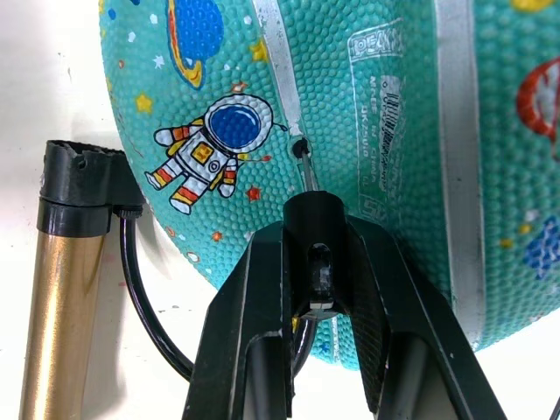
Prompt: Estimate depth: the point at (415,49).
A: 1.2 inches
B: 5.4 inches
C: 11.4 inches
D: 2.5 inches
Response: D

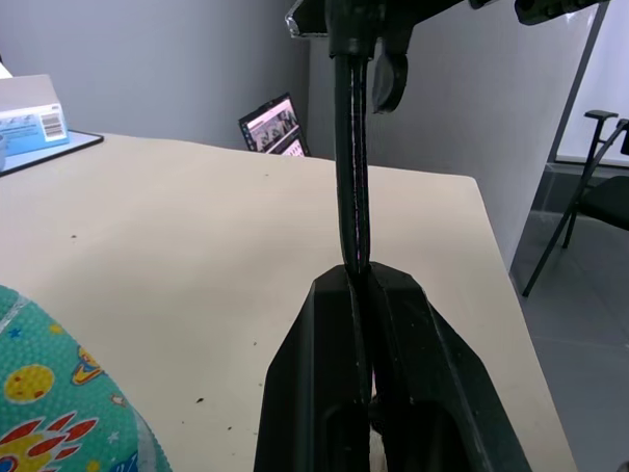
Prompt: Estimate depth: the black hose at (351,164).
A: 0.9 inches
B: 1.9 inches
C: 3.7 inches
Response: C

